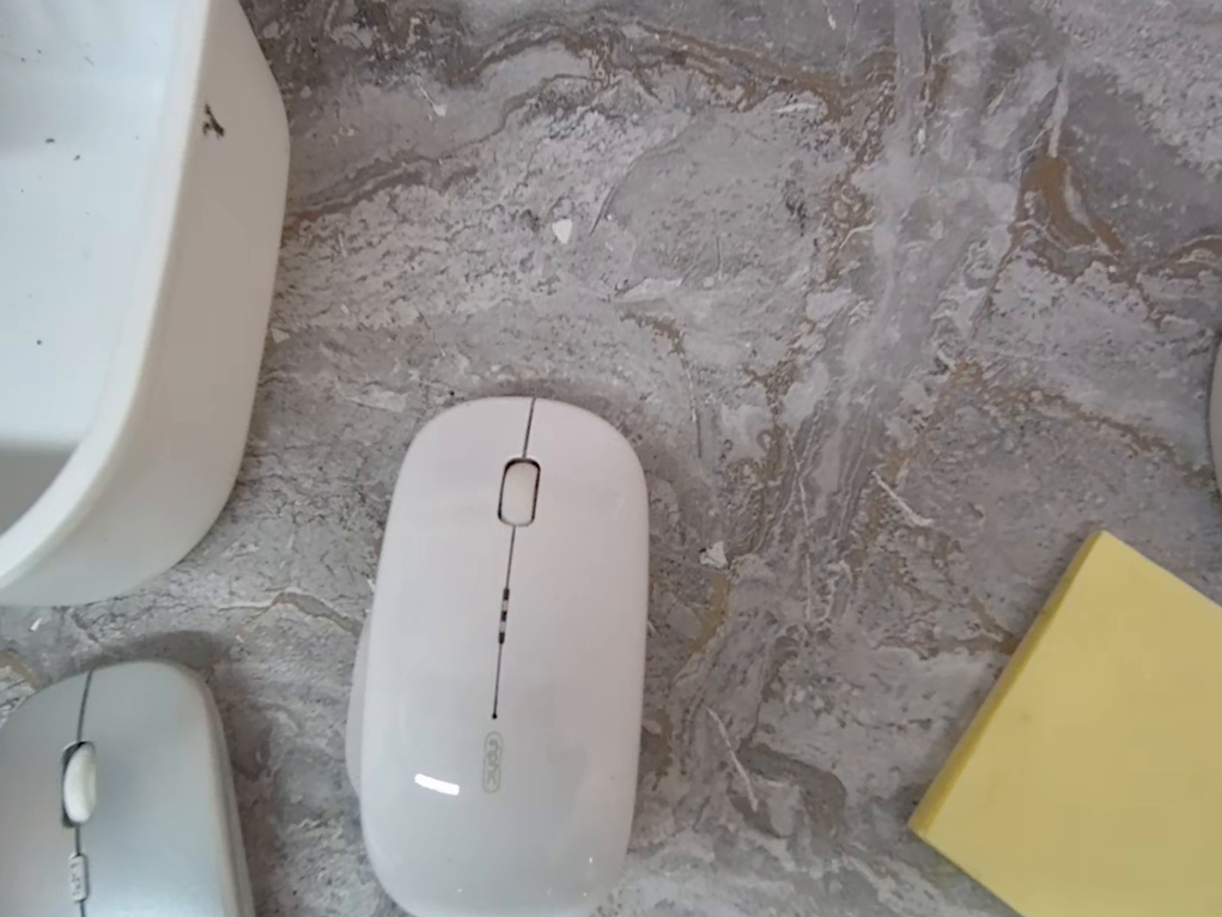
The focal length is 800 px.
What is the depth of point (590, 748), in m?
0.162
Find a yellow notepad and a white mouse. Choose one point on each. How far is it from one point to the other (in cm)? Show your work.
Yellow notepad: pixel (1169, 793), depth ≈ 17.0 cm
White mouse: pixel (499, 678), depth ≈ 16.1 cm
Gap in the image plane ≈ 14.3 cm
Depth gap = 17.0 − 16.1 = 0.9 cm
Distance = √(gap in the image plane² + depth gap²) = √(14.3² + 0.9²) = 14.3 cm
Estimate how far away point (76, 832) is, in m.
0.169
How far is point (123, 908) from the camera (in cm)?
16.5
